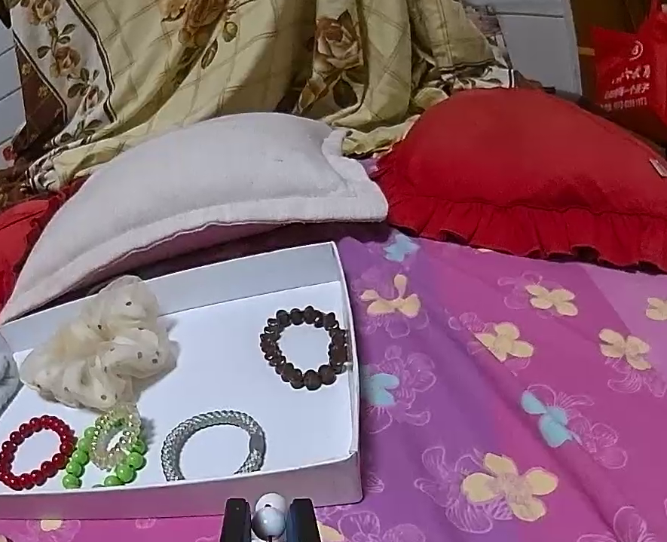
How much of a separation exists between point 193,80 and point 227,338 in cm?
74.1

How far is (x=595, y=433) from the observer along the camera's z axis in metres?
0.197

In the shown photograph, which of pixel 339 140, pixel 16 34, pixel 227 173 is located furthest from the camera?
pixel 16 34

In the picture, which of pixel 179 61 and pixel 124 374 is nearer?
pixel 124 374

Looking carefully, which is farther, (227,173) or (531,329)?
(227,173)

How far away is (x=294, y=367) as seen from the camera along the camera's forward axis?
27.6cm

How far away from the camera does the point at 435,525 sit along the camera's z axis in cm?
17.0

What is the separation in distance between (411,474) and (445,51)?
36.47 inches

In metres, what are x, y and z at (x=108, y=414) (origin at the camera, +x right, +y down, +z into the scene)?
(-0.136, 0.083, 0.247)

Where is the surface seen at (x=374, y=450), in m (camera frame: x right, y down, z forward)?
(0.022, 0.086, 0.213)

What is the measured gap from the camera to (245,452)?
22.3cm

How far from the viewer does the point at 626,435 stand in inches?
7.59

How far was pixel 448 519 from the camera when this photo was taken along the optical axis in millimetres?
172

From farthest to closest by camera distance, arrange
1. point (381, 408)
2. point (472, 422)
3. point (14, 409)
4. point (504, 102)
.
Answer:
1. point (504, 102)
2. point (14, 409)
3. point (381, 408)
4. point (472, 422)

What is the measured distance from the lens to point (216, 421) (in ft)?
0.802

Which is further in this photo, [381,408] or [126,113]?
[126,113]

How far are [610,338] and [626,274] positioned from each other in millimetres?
94

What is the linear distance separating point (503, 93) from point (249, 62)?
1.572ft

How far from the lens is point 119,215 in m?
0.426

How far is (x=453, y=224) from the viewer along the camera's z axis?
399mm

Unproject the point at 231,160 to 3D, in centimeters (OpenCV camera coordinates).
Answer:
(-9.4, -11.0, 43.5)

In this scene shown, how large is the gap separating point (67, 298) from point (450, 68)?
2.829 ft

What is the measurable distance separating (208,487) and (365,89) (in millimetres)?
912
